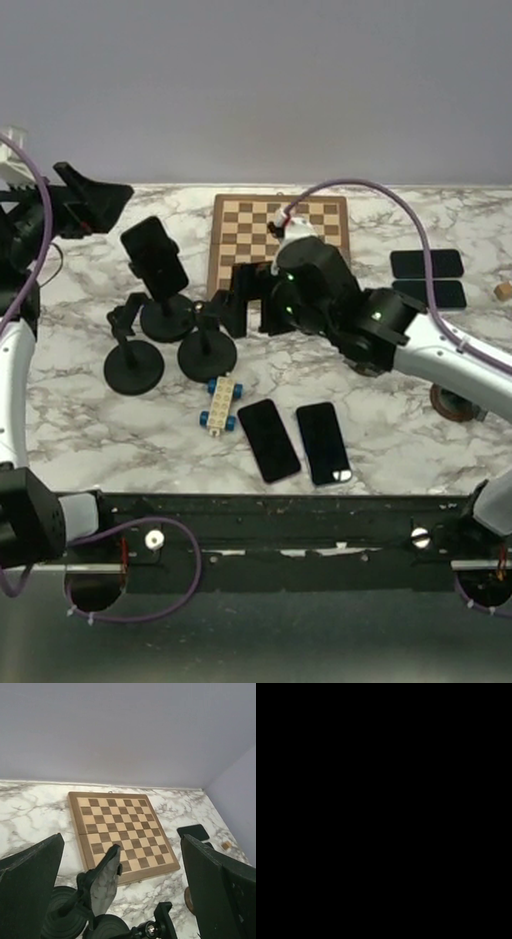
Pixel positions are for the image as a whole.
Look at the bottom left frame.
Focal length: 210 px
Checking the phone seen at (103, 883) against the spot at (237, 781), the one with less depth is the phone seen at (103, 883).
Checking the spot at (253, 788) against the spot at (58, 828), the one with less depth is the spot at (58, 828).
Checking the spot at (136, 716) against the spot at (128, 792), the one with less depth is the spot at (136, 716).
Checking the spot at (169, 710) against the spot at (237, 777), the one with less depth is the spot at (169, 710).
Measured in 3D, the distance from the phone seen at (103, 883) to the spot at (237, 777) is 0.897 meters.
